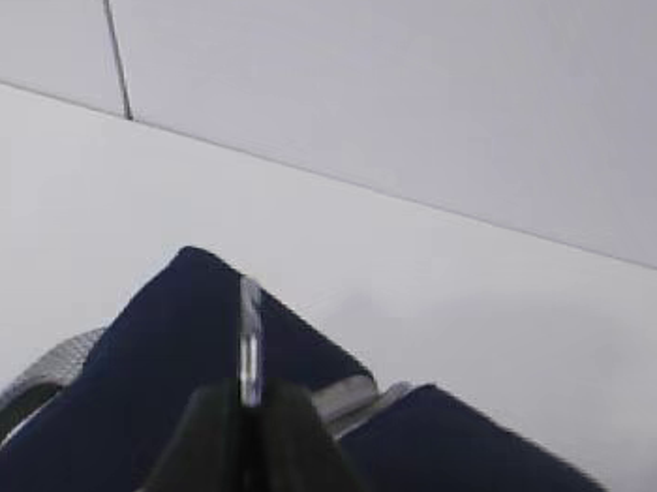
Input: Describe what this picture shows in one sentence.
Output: Dark gripper fingers holding a small, shiny, pale object are seen in front of dark navy items on a plain white surface.
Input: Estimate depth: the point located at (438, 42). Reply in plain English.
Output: It's 528 mm away.
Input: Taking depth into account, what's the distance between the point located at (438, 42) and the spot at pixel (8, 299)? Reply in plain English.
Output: About 293 mm, straight-line.
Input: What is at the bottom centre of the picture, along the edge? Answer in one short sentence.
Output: It is the robot's dark gripper.
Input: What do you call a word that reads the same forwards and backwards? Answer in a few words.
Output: A palindrome
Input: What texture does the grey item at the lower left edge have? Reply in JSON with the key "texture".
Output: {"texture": "mesh"}
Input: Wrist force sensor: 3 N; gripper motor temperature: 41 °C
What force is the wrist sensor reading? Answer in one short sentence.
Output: The wrist force sensor reads 3 N.
